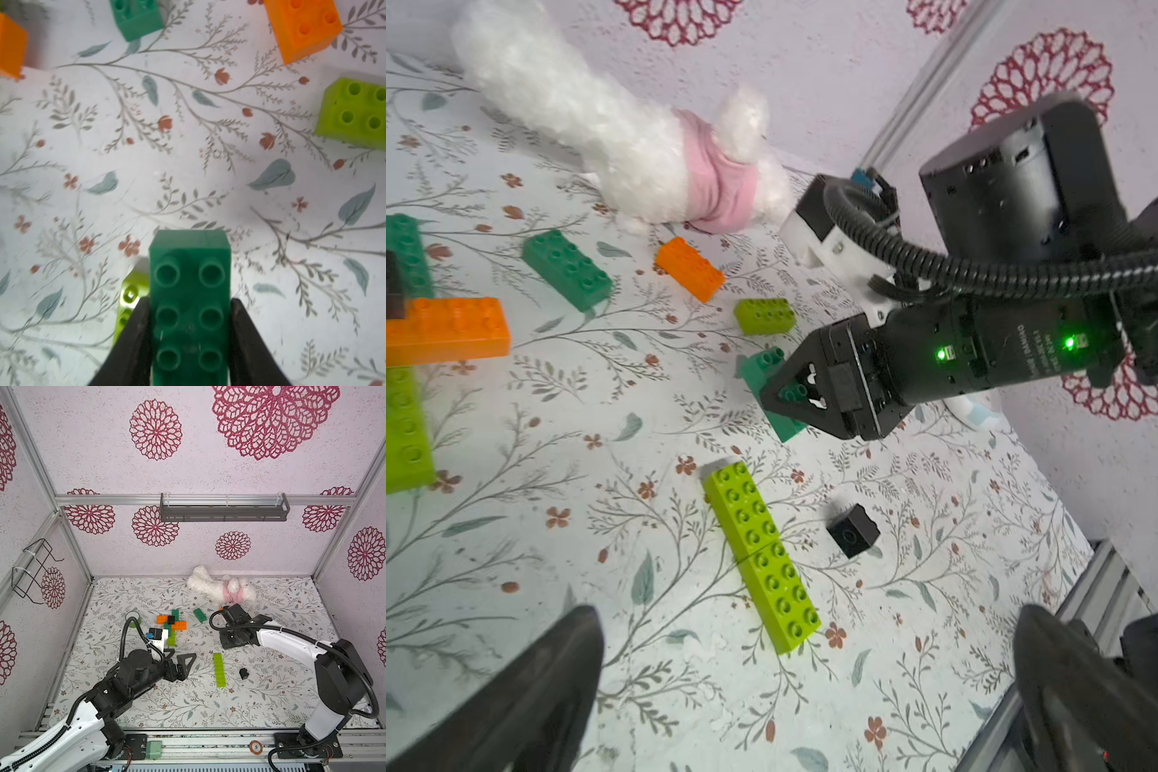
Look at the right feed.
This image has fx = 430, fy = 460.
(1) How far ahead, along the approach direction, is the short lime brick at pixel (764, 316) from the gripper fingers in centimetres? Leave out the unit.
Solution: 37.5
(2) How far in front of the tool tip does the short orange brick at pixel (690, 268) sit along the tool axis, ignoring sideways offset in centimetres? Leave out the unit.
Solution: 37.2
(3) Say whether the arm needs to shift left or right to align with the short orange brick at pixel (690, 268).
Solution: left
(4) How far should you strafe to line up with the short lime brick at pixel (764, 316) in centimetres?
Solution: left: 5.3
